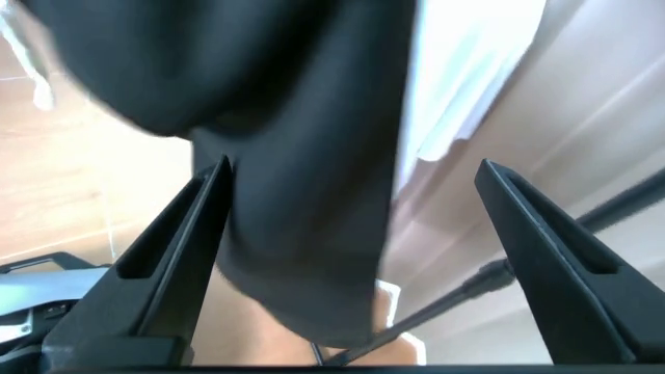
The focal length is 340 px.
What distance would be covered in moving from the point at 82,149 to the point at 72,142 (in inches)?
1.84

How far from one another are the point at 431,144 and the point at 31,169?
130.3 centimetres

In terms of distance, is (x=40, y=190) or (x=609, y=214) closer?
(x=609, y=214)

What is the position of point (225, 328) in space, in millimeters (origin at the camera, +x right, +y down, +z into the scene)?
(-328, 451, 1059)

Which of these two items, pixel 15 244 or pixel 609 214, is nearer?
pixel 609 214

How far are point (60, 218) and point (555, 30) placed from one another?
1377mm

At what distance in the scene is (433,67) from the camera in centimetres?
58.0

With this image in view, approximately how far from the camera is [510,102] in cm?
61.3

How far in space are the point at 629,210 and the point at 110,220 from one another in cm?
128.1

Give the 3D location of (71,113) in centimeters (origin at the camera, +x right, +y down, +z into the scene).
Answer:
(-99.9, -28.8, 127.4)

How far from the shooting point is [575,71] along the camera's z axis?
503 mm

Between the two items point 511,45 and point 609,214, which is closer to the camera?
point 609,214

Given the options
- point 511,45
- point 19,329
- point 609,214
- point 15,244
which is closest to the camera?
point 609,214

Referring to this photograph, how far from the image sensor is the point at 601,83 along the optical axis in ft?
1.567

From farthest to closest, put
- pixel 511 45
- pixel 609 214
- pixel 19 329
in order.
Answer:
pixel 19 329, pixel 511 45, pixel 609 214

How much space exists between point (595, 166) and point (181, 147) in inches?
51.43

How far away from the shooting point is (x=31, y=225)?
1.022 metres

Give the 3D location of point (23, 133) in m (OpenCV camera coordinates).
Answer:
(-1.101, -0.197, 1.182)

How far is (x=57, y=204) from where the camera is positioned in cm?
108.0

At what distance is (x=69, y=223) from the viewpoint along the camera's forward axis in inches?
41.58

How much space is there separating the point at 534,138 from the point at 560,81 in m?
0.107

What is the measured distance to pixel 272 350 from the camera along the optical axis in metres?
1.054

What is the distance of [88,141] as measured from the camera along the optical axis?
1230 mm
